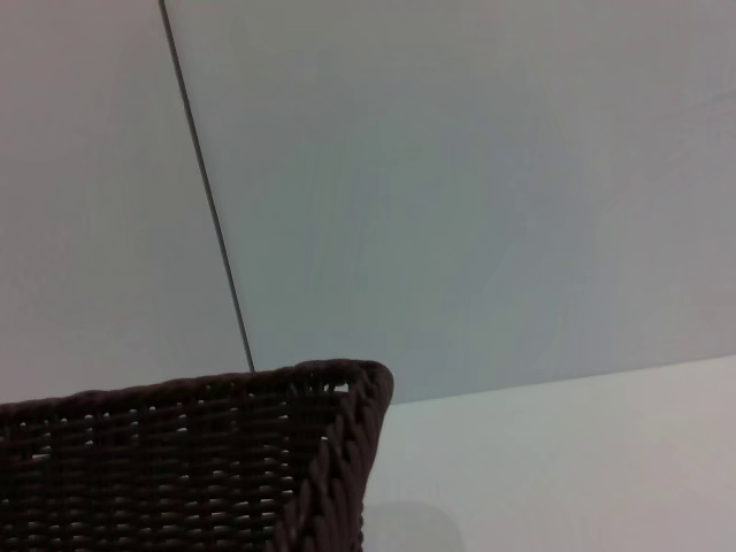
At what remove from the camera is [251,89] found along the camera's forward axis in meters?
0.48

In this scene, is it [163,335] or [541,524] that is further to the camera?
[163,335]

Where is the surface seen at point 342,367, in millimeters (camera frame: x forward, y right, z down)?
(305, -15, 39)

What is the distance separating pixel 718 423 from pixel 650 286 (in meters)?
0.11

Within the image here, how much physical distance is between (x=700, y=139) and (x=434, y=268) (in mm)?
204

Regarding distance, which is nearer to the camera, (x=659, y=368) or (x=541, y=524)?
(x=541, y=524)

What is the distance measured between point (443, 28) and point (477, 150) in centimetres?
8.4

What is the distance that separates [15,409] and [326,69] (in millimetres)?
283

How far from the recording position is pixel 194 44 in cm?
47.2

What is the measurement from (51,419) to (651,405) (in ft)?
1.25

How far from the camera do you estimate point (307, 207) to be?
0.51 m

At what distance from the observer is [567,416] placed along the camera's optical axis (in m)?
0.50

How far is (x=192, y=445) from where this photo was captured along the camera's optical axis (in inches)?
12.81

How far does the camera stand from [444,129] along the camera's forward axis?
19.10 inches

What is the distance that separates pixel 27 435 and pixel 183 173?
0.23 metres

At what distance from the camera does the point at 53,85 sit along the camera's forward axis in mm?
481

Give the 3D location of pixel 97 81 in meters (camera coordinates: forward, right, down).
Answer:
(0.480, -0.190, -0.134)

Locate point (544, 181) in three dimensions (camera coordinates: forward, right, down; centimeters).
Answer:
(49.5, 12.0, -6.9)

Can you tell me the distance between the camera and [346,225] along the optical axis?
1.672 ft

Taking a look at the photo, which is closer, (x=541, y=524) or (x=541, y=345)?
(x=541, y=524)

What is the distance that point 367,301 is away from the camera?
1.735 feet
